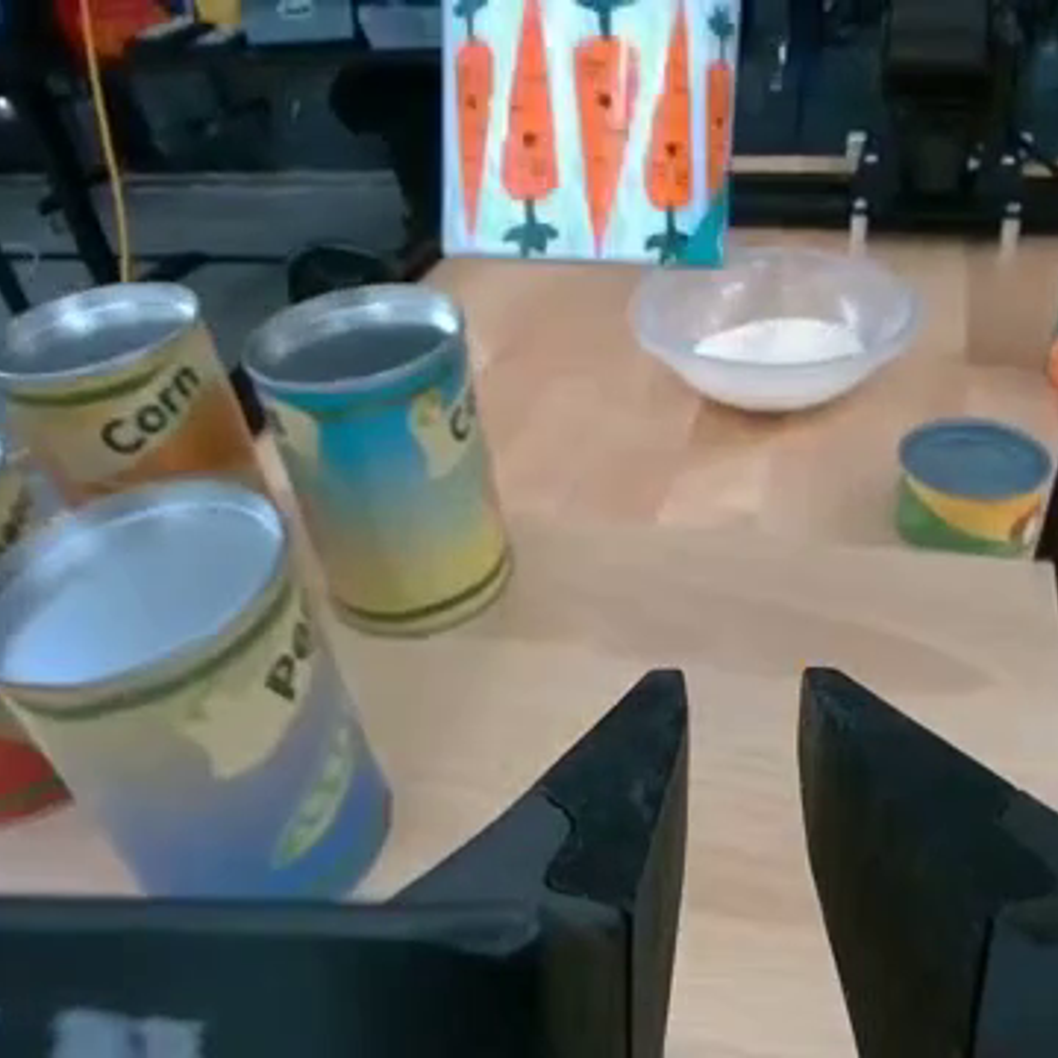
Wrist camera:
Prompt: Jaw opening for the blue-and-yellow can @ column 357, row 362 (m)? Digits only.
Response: 0.059

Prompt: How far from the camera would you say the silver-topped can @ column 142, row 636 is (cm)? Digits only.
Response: 19.5

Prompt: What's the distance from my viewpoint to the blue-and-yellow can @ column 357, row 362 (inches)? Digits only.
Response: 11.5

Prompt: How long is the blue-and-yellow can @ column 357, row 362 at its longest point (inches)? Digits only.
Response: 4.5

